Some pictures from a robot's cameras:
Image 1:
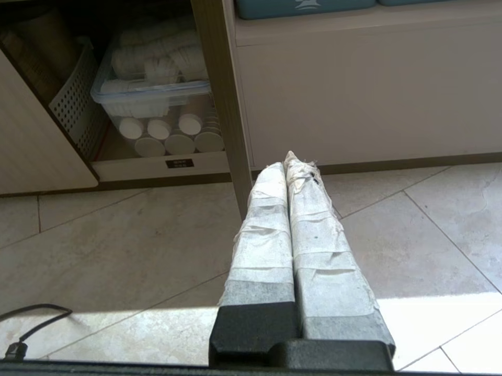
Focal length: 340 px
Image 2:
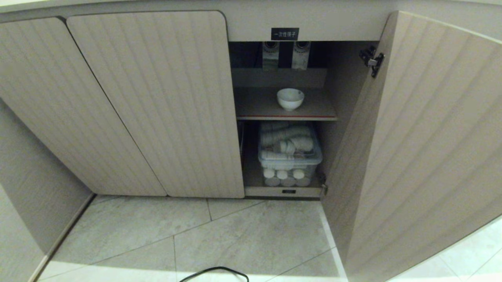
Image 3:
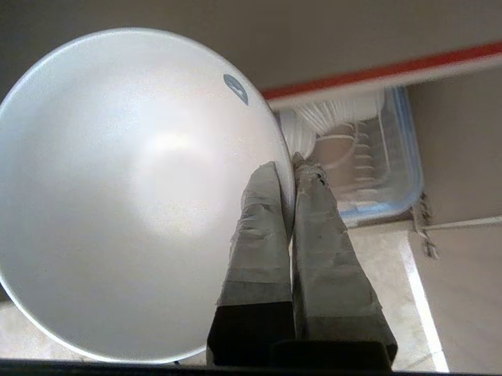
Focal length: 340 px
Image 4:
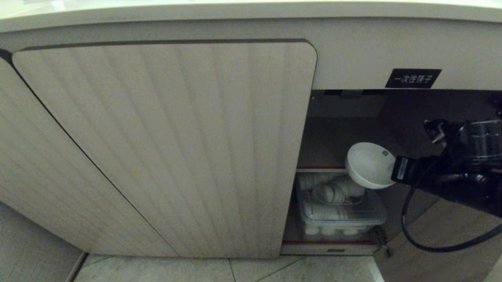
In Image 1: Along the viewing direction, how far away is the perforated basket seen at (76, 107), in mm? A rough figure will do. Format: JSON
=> {"answer_mm": 876}
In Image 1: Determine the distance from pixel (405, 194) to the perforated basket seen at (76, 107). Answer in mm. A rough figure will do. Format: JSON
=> {"answer_mm": 885}
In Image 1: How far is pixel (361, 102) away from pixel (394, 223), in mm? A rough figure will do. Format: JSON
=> {"answer_mm": 308}
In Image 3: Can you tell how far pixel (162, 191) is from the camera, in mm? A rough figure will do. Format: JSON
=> {"answer_mm": 165}
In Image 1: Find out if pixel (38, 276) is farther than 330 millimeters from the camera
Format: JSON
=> {"answer": true}
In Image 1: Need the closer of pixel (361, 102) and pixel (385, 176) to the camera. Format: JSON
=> {"answer": "pixel (361, 102)"}
